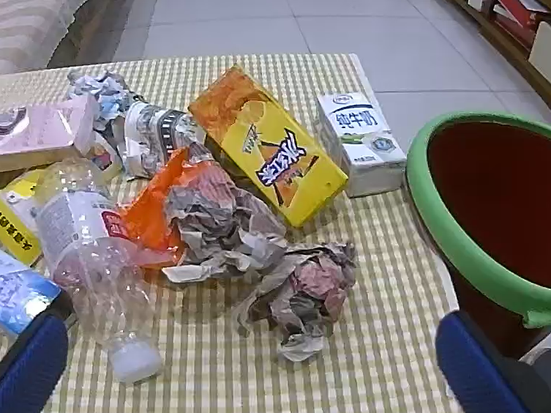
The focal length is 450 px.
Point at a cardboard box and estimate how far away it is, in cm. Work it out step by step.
Position in the image: (268, 146)
Edge pixels: (213, 83), (323, 204)
Size in pixels = √((323 - 213)² + (204 - 83)²) = 164 px
Actual size ≈ 13.2 cm
Distance = focal length × actual size / size in pixels = 450 × 13.2 / 164 = 36.2 cm
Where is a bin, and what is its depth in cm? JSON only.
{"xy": [533, 225], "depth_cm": 46.8}
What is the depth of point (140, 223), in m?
0.34
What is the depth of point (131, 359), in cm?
27.5
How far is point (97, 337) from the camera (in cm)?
29.5
